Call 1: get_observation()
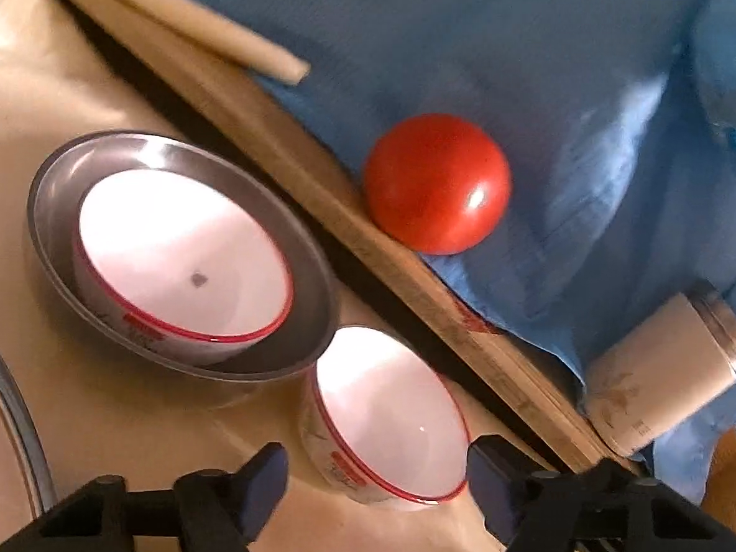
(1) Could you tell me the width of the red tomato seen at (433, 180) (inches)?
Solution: about 2.7 in
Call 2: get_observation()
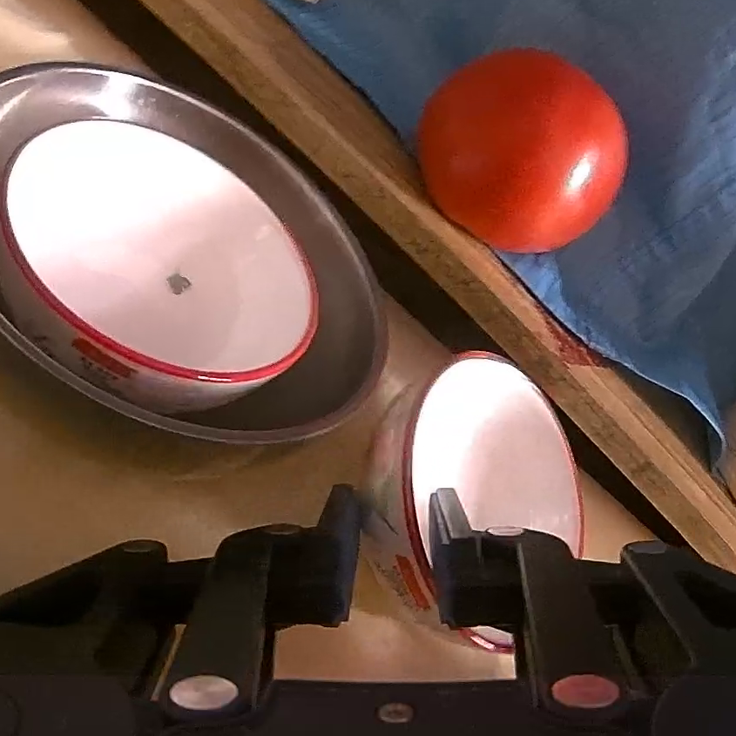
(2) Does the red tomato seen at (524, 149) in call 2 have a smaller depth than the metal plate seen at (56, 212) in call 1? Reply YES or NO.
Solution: NO
